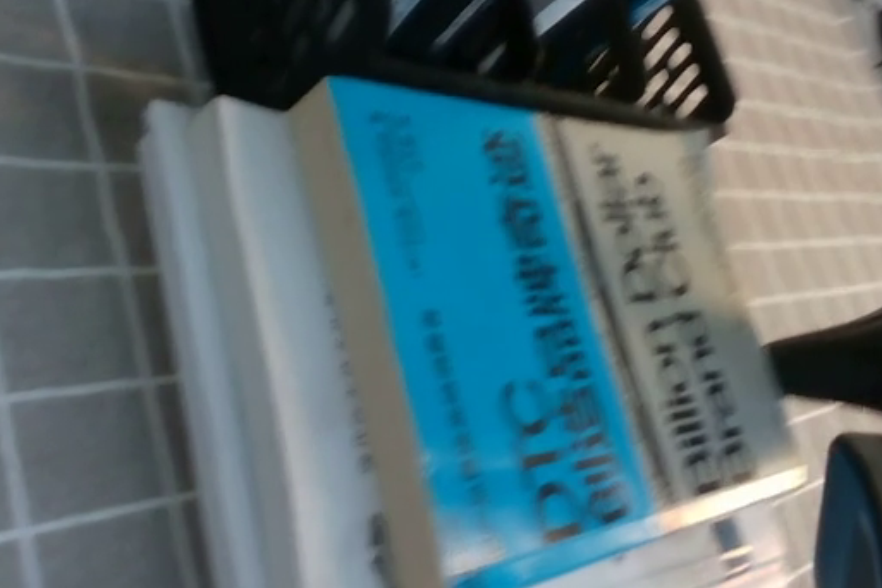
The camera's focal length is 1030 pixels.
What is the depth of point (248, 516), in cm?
31.2
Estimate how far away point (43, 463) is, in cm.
31.7
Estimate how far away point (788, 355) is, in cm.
49.3
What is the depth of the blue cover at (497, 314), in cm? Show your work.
Physical size ≈ 18.1 cm
Endpoints: (447, 98), (559, 573)
Size in pixels = √((559 - 447)² + (573 - 98)²) = 488 px
Distance = focal length · physical size / size in pixels = 1030 · 18.1 / 488 = 38.2 cm
